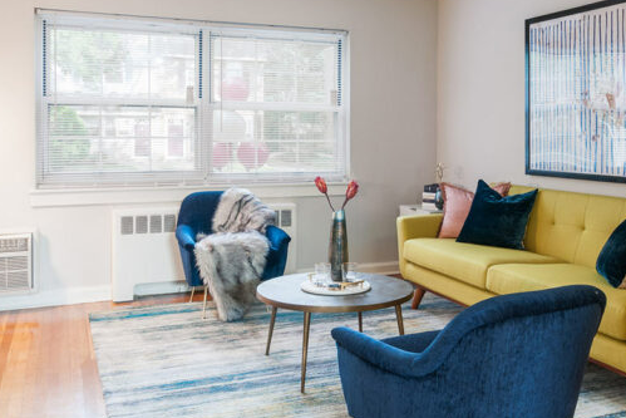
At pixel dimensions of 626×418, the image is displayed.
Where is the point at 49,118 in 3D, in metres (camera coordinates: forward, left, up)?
(4.75, 1.94, 0.67)

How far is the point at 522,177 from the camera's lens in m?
4.77

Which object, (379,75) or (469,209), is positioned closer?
(469,209)

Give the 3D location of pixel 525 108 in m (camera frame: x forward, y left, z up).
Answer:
(4.66, -1.57, 0.74)

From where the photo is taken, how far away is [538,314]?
1.77 metres

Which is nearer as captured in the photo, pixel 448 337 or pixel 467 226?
pixel 448 337

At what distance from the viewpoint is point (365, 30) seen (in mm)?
5489

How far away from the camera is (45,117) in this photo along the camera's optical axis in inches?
186

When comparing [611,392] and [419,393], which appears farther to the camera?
[611,392]

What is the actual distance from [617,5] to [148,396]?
11.3 feet

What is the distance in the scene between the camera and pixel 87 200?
189 inches

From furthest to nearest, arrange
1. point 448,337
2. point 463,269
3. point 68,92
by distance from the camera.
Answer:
point 68,92
point 463,269
point 448,337

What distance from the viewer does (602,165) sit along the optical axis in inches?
157

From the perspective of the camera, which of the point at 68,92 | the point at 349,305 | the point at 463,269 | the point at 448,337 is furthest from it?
the point at 68,92

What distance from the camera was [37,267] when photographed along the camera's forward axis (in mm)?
4709

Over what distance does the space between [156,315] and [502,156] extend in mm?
2855

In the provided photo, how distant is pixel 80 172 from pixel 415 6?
3.18 m

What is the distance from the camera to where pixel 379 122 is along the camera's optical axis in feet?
18.4

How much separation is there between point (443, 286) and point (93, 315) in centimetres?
238

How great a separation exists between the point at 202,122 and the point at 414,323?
7.51ft

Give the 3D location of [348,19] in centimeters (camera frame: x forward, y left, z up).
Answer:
(542, -30, 163)

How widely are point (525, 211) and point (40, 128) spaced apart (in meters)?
3.49

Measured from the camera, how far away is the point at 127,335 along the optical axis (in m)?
4.05
